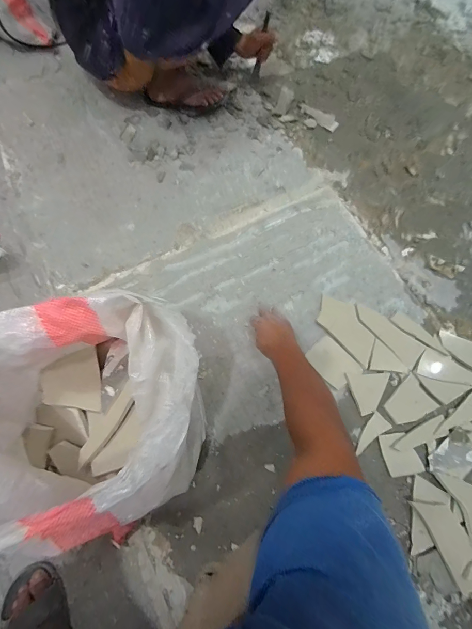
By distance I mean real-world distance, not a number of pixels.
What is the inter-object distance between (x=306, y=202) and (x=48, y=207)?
715 millimetres

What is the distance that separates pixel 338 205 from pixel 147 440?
0.80m

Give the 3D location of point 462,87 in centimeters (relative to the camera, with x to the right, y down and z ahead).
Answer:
(76.3, -76.5, 102.6)

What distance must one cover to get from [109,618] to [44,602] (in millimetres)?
116

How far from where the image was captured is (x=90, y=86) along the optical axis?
1.04m

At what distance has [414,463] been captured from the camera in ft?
2.06

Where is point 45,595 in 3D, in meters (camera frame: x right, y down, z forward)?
(-0.333, 0.490, 0.531)

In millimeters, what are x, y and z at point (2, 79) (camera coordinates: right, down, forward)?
(-773, -779, 1007)

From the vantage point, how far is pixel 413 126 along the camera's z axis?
3.128ft

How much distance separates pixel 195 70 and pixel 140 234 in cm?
63.7

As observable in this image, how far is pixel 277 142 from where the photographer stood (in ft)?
3.05

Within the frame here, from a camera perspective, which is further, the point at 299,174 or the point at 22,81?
the point at 22,81

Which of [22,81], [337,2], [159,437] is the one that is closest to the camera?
[159,437]

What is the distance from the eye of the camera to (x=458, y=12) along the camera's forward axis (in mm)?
1161

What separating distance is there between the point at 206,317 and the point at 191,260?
6.71 inches

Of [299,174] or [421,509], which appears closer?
[421,509]

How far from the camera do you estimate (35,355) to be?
380 millimetres

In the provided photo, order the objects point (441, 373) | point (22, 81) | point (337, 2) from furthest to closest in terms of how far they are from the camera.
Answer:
point (337, 2) > point (22, 81) > point (441, 373)

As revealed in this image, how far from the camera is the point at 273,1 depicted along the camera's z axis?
3.776 feet

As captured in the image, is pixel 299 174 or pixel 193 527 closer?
pixel 193 527

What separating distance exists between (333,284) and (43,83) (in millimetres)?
1145

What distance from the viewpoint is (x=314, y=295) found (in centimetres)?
75.0

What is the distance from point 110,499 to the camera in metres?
0.29
